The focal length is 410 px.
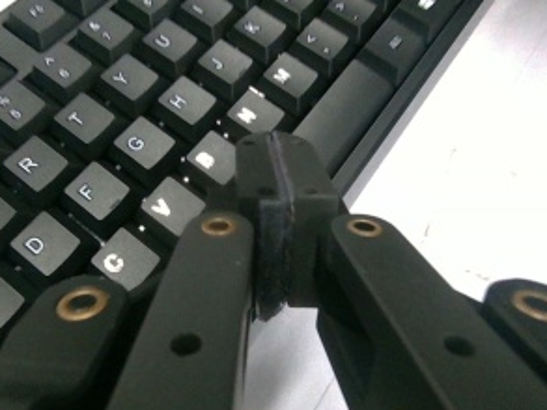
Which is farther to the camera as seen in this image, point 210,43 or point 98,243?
point 210,43

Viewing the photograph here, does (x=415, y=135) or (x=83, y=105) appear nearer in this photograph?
(x=83, y=105)

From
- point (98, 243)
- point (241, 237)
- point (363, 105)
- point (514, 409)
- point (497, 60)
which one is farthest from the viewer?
point (497, 60)

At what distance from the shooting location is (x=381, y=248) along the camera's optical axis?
7.4 centimetres

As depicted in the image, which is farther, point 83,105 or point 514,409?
point 83,105

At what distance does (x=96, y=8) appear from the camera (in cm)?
13.4

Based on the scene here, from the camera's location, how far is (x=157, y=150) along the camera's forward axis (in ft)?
0.371

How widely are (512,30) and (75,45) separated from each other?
0.171 metres

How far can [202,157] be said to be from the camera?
115 millimetres

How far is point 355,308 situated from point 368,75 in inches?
3.49

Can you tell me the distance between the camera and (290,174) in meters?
0.091

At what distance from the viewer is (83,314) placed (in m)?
0.059

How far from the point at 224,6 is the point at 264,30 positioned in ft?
0.053

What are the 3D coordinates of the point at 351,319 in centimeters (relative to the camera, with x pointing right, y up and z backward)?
(1.4, -2.1, -7.5)

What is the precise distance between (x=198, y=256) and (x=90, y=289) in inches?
0.73

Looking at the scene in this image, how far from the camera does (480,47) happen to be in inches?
6.67

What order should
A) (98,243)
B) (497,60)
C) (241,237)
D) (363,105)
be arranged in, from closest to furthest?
(241,237), (98,243), (363,105), (497,60)

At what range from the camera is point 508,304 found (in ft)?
0.214

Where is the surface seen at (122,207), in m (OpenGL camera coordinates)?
(-0.041, -0.001, -0.107)

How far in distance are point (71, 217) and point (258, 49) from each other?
0.078m

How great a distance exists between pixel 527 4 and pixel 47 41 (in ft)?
0.631

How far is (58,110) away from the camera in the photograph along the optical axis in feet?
0.385

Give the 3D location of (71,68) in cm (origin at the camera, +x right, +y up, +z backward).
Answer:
(-6.2, 4.2, -11.9)
